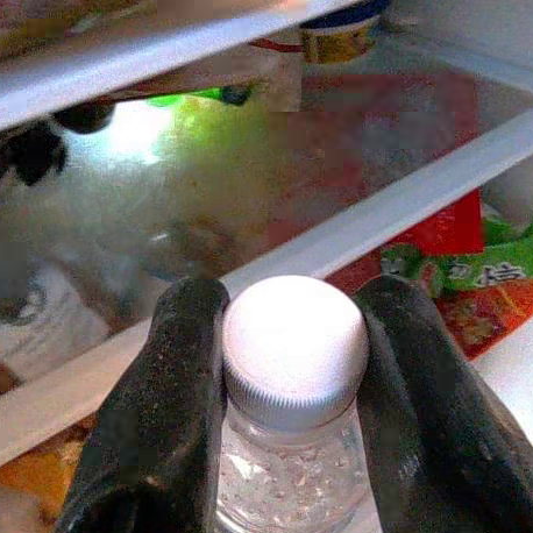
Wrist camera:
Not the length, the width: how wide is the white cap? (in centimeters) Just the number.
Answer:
2.5
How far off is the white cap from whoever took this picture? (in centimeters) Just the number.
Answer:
8.2
